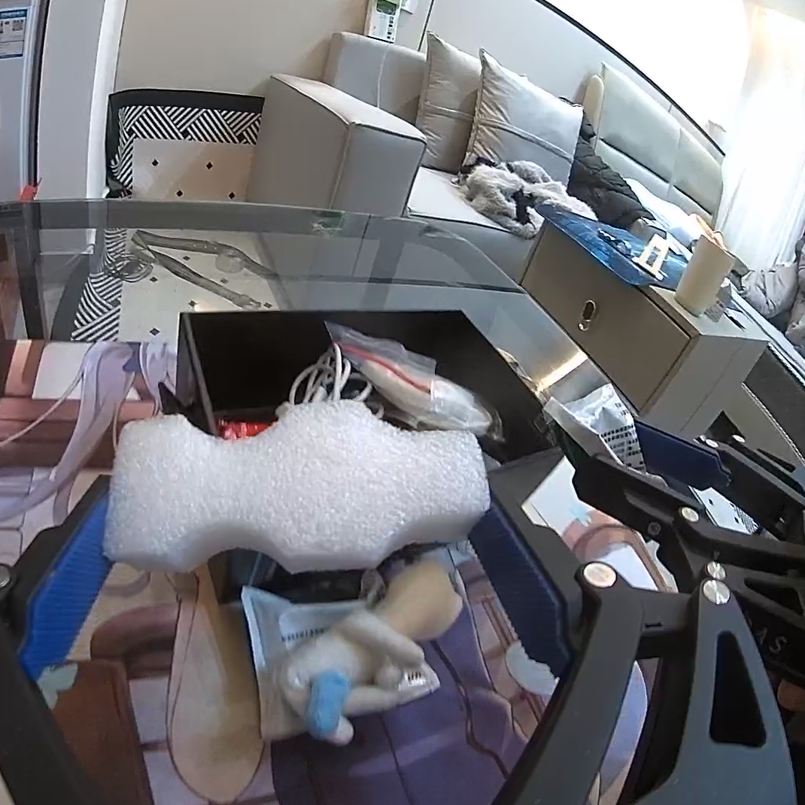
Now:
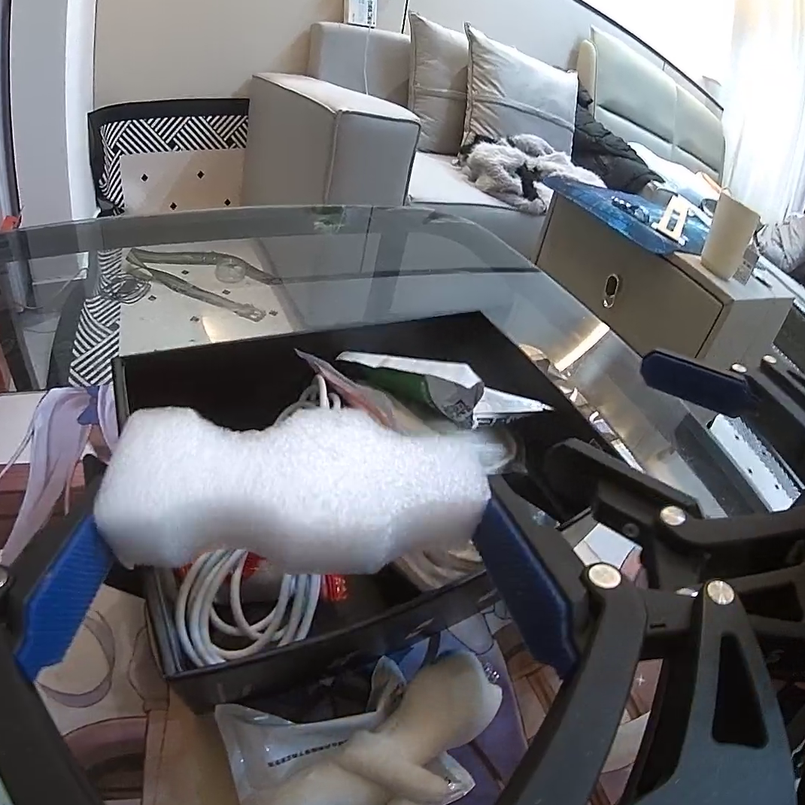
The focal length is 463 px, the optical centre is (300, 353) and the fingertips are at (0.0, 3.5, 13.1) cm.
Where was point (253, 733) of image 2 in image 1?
[270, 613]
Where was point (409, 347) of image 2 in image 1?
[406, 336]
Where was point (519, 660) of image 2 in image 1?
[478, 589]
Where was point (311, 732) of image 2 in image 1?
[315, 612]
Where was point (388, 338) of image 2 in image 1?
[379, 328]
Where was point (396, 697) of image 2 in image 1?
[379, 595]
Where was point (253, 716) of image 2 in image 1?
[271, 599]
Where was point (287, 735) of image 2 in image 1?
[296, 614]
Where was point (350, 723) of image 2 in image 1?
[345, 607]
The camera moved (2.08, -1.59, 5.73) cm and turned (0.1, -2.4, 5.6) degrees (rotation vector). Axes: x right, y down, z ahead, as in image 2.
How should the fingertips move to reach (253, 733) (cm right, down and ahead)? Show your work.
In image 1: (270, 613)
Lens distortion: too large to triangulate
Estimated depth ≈ 11.1 cm
Right of the camera ≈ -1.5 cm
Down from the camera ≈ 12.3 cm
Offset = (right, down, depth) - fingertips = (-1.5, 12.3, 11.1) - (0.0, 3.5, 13.1) = (-1.5, 8.8, -2.0) cm
Between the fingers? no
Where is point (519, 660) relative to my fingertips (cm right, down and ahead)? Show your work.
In image 1: (478, 589)
Lens distortion: too large to triangulate
Estimated depth ≈ 14.9 cm
Right of the camera ≈ 9.4 cm
Down from the camera ≈ 13.2 cm
Offset = (right, down, depth) - fingertips = (9.4, 13.2, 14.9) - (0.0, 3.5, 13.1) = (9.4, 9.7, 1.8) cm
Between the fingers? no
